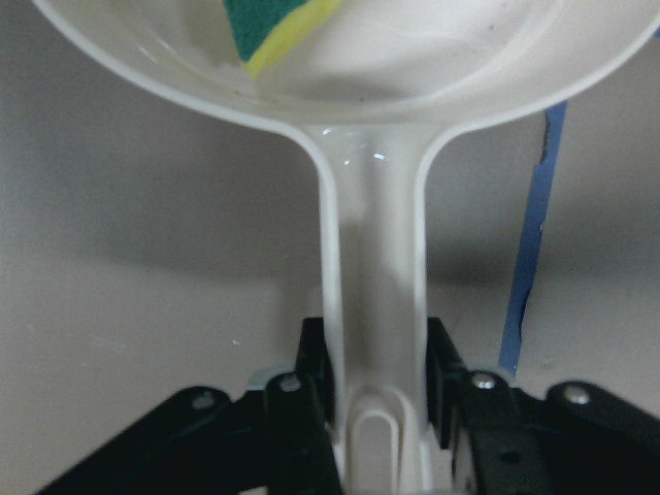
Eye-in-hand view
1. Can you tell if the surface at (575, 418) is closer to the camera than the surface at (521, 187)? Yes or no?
yes
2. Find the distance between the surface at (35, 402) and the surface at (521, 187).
0.234 metres
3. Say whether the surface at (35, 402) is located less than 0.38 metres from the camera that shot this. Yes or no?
yes
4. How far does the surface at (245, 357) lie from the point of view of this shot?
0.213 metres
